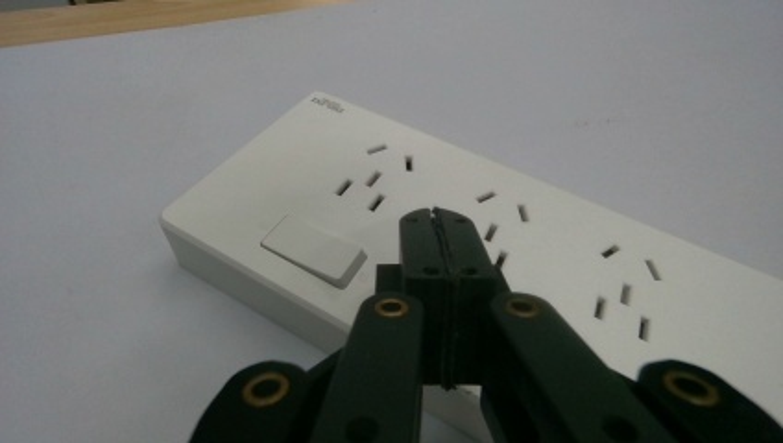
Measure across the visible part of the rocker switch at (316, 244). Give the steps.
Actual size ≈ 1.4 cm
Edges: (304, 268), (325, 230)
Apparent size = √((325 - 304)² + (268 - 230)²) = 43 px
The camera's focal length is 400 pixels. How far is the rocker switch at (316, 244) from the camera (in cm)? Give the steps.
Depth = focal length · actual size / apparent size = 400 · 1.4 / 43 = 13.0 cm
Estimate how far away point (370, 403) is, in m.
0.051
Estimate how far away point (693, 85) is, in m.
0.257
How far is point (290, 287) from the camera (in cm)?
11.2
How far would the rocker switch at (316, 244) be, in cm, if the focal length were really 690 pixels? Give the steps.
Depth = focal length · actual size / apparent size = 690 · 1.4 / 43 = 22.5 cm
